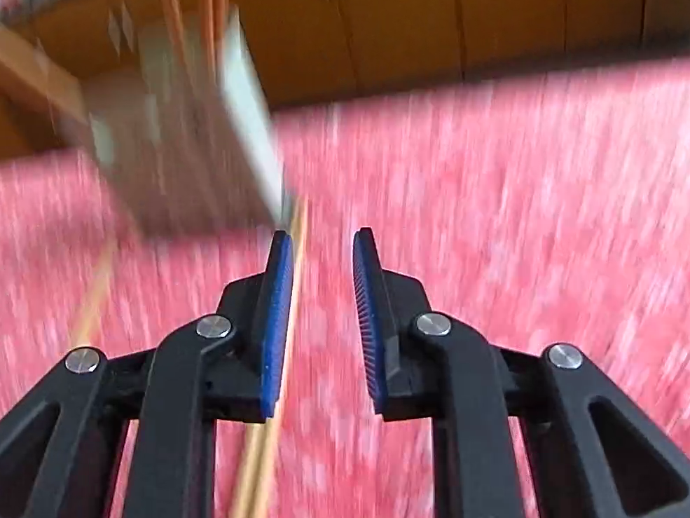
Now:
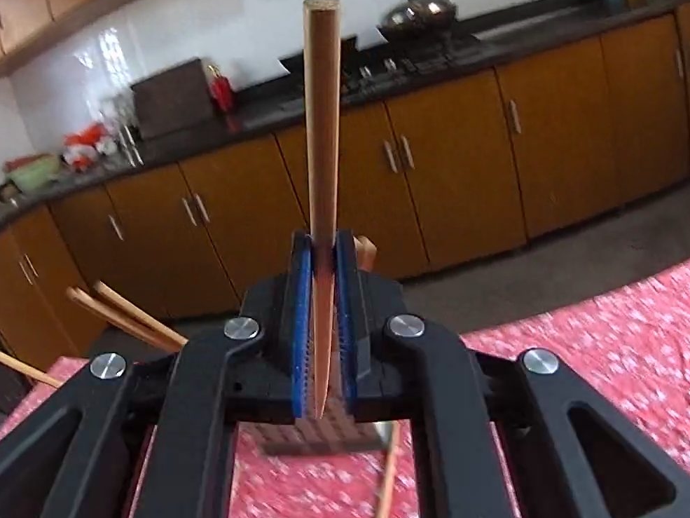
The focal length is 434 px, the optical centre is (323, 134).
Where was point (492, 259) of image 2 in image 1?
[426, 93]
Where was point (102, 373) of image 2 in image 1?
on the gripper
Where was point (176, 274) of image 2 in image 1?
hidden
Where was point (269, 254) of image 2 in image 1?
hidden
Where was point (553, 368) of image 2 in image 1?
on the gripper
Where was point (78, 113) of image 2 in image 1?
out of view
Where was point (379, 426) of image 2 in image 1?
[274, 198]
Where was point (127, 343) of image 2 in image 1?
hidden
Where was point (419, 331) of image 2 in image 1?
on the gripper
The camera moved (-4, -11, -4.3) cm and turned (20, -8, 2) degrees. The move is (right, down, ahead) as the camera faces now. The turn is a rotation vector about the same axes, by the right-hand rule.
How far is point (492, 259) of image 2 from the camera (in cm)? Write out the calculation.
Match in image 1: (426, 93)
Lens distortion: too large to triangulate
Estimated depth ≈ 154.2 cm
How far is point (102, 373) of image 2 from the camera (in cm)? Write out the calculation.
Match in image 1: it moves with the camera, so can't triangulate
Estimated depth ≈ 6.2 cm
